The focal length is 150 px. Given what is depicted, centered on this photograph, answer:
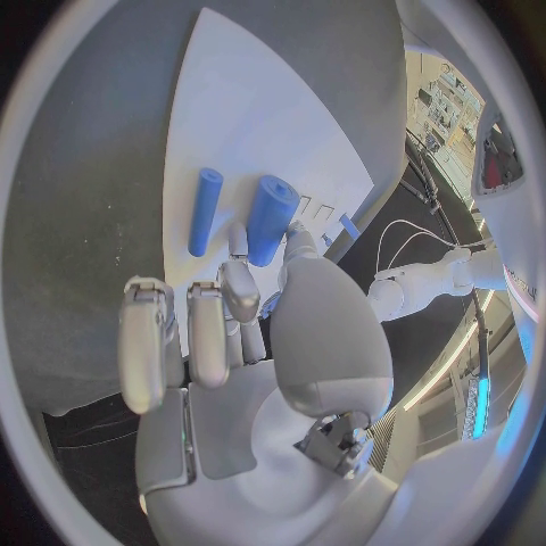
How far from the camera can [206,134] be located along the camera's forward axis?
0.068m

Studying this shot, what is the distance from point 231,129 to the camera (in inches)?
2.90

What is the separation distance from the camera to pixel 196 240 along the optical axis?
0.096 meters

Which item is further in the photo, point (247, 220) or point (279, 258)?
point (279, 258)

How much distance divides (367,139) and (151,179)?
0.822 ft

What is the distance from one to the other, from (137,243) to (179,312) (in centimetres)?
10.1

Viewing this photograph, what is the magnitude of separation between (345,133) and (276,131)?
0.096m

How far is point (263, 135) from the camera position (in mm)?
88

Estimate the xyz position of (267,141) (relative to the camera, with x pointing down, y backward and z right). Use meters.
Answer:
(-0.074, -0.093, 0.000)

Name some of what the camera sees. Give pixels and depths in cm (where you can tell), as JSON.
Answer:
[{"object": "thick blue cylinder", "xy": [272, 220]}, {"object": "thin blue rod", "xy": [205, 209], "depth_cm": 8.4}]

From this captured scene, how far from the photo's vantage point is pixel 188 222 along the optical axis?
99mm

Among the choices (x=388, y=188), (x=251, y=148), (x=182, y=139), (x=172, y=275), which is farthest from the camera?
(x=388, y=188)

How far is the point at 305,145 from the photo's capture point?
4.44 inches

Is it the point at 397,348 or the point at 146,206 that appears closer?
the point at 146,206

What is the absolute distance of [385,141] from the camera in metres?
0.187

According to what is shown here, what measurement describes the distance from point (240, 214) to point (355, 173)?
19.6 cm

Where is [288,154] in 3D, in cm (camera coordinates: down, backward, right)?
(-7.7, -11.0, 1.7)

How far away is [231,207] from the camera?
11.5 centimetres
